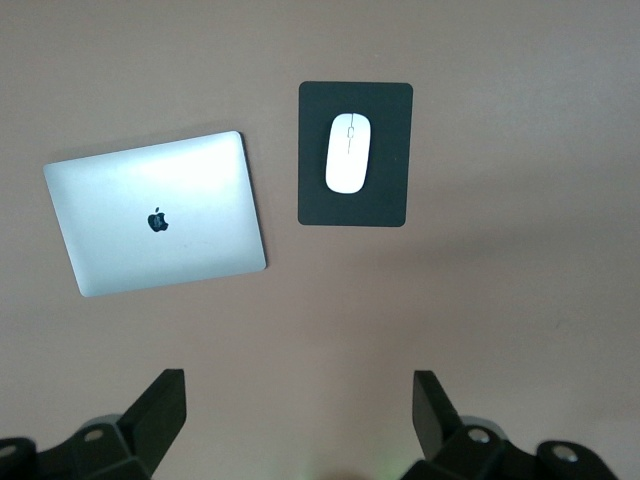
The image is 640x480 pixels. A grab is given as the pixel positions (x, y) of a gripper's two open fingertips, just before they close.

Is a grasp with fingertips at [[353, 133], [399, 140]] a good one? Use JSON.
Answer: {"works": false, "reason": "finger_hits_object"}

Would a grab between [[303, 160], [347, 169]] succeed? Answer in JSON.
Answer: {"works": false, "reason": "finger_hits_object"}

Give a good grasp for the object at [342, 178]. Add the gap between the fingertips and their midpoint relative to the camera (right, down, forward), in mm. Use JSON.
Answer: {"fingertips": [[321, 152], [373, 157]], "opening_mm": 77, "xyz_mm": [36, -131, 569]}

